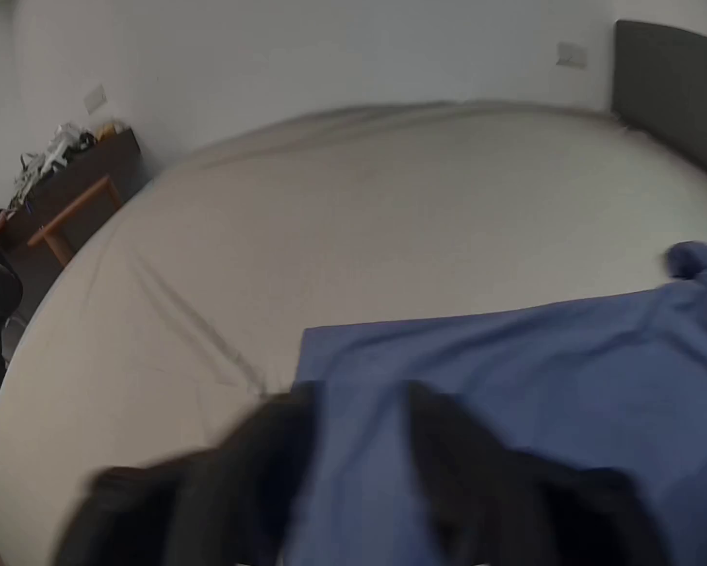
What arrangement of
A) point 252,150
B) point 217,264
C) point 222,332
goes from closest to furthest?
point 222,332 < point 217,264 < point 252,150

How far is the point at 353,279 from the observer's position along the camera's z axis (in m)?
0.283

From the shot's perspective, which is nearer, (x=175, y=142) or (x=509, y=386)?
(x=509, y=386)

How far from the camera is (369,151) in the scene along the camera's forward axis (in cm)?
54.7

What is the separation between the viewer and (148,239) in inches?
17.95

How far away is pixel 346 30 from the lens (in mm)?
697

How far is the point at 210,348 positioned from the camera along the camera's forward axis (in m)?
0.247

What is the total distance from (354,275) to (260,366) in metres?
0.131

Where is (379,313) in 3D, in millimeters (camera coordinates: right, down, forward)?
(23, 28, 246)

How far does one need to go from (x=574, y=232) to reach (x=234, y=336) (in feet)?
1.355

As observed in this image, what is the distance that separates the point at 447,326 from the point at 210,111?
1213 mm

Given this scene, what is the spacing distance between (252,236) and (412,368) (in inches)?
11.63

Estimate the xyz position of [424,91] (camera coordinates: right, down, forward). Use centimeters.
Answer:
(26.6, -72.4, 85.5)

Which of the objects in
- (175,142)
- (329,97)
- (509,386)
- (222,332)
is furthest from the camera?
(175,142)

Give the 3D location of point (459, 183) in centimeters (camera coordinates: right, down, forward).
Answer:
(16.6, -15.4, 39.0)

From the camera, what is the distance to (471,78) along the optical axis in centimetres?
79.5

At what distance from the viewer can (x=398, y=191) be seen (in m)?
0.401

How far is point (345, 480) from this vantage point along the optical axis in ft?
0.476

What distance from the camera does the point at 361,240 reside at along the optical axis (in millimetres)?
327

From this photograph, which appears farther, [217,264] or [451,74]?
[451,74]

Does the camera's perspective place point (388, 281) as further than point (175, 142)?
No

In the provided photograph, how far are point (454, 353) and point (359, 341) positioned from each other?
2.92 inches

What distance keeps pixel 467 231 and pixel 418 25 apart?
927 mm
